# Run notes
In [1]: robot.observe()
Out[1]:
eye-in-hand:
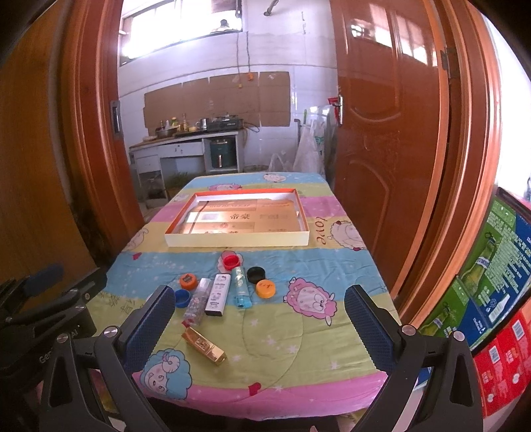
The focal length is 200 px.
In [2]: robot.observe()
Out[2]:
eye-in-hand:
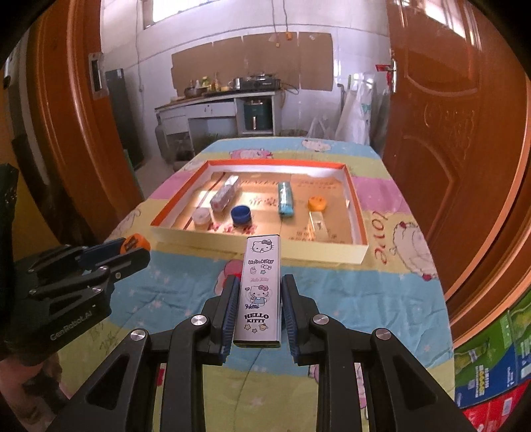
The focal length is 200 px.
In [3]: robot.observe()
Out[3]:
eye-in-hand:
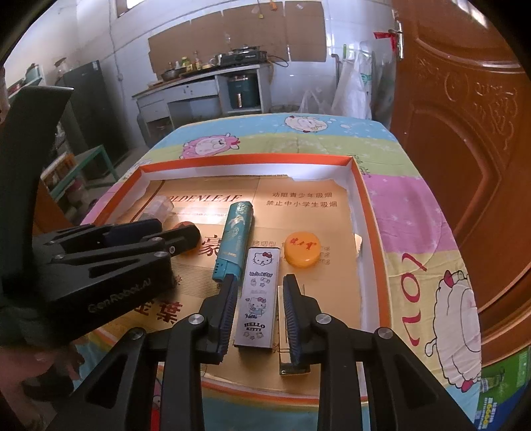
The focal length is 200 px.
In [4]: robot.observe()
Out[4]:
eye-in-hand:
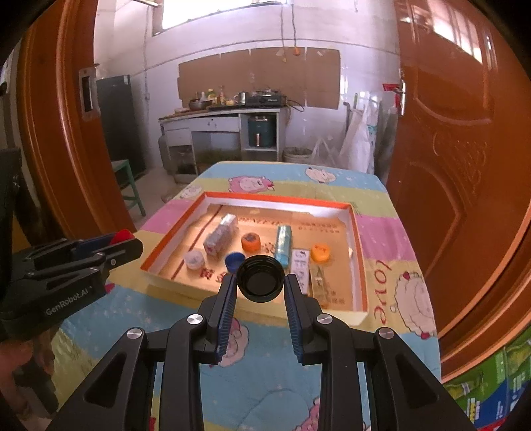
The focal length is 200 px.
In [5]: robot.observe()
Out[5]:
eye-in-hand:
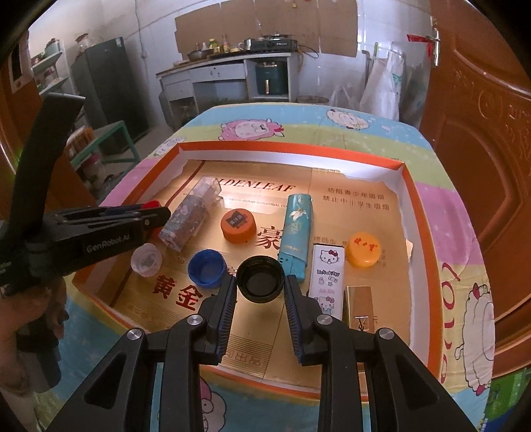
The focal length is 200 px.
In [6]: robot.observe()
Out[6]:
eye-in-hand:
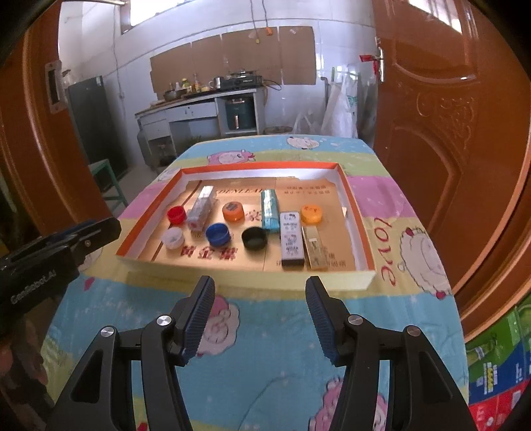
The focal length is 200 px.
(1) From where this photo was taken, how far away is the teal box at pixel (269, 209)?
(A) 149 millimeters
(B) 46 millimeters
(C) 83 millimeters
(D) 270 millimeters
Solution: D
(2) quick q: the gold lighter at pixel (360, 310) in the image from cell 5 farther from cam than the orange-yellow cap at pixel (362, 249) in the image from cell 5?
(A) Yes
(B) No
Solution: B
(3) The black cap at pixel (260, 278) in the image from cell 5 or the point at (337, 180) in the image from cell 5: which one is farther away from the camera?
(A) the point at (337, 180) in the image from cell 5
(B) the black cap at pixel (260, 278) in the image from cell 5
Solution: A
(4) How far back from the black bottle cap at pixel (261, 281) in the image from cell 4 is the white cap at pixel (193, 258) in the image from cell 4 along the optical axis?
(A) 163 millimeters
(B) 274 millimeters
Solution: A
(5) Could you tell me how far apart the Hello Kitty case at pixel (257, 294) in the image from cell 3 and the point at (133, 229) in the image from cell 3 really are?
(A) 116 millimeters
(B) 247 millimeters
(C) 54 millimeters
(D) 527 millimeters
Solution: A
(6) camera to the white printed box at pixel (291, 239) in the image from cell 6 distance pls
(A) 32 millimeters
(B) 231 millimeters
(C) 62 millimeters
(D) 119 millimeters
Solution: B
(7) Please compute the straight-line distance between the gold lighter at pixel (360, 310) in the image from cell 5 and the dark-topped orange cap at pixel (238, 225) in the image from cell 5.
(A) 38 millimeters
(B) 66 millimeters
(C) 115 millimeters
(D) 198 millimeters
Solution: C
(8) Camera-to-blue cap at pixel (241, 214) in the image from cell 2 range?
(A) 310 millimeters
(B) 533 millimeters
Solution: A
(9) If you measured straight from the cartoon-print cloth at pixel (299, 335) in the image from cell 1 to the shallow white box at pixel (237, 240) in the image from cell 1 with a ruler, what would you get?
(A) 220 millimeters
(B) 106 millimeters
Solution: A
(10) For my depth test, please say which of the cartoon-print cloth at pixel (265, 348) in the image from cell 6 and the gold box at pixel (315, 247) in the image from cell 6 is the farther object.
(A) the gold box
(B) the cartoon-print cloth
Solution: A
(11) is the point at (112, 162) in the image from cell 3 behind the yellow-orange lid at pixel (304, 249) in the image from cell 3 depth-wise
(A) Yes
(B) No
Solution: A
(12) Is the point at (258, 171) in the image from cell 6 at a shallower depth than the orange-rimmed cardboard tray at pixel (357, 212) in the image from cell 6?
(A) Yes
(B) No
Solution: B
